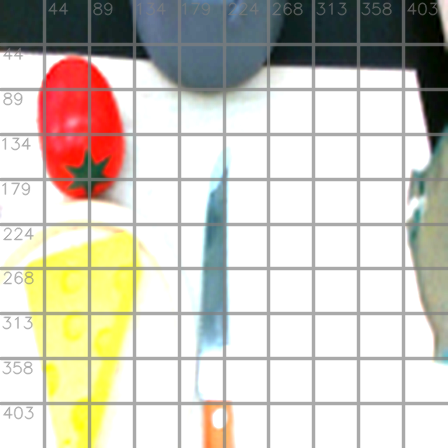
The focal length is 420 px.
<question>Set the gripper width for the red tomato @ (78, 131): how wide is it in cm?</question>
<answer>4.5</answer>
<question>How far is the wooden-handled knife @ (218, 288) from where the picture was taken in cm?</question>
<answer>25.3</answer>
